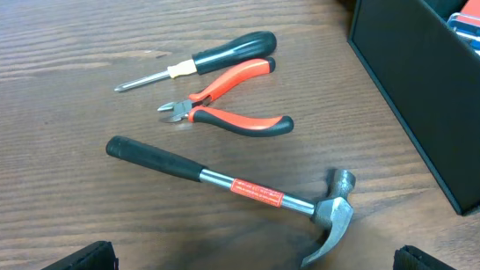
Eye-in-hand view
Does a push to the right in the image carry the red-handled pliers at [190, 109] away from or toward the hammer at [329, 212]?
Answer:
toward
If the gripper drifted off the hammer at [329, 212] and ended up over the red-handled pliers at [190, 109], which way did it drift, left or right?
Answer:
left
Making a collage where they overlap and the real depth order is kept, which of the screwdriver at [250, 47] or the hammer at [329, 212] goes behind?
Answer:
the screwdriver
